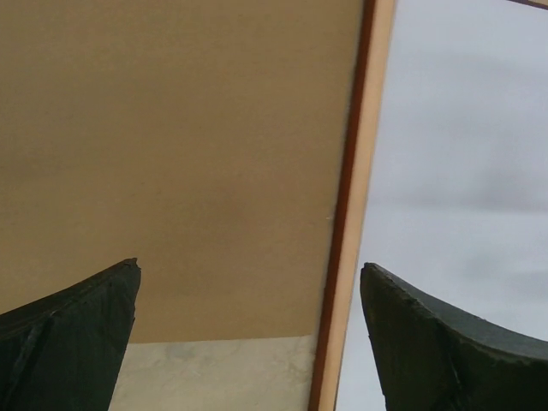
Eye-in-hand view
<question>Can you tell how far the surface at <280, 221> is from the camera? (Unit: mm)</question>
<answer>277</answer>
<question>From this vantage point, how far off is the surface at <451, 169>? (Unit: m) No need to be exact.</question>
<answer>0.31</answer>
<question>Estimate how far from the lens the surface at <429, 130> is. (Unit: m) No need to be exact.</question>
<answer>0.30</answer>
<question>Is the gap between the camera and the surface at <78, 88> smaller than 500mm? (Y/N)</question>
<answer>Y</answer>
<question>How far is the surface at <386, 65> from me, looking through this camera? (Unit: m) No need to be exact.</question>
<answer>0.27</answer>
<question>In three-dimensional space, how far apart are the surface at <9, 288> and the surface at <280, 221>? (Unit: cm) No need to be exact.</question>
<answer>19</answer>
